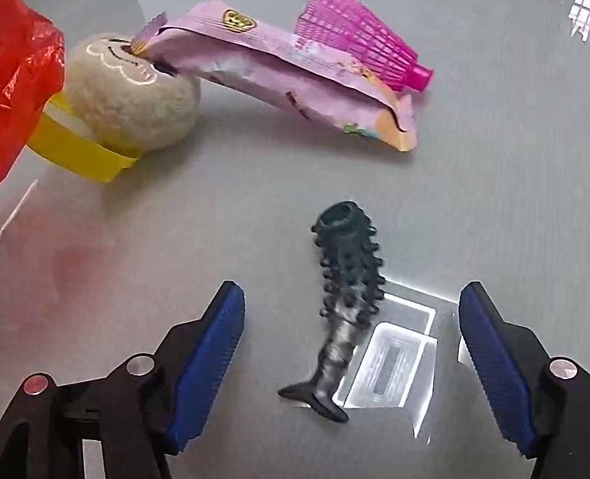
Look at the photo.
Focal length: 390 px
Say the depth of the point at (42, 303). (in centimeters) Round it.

14

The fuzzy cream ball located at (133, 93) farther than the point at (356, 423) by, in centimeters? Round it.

2

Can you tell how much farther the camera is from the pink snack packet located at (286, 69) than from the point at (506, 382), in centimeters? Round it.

6

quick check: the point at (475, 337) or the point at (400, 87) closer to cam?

point at (475, 337)

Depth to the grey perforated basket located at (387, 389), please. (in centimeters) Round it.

No grey perforated basket in view

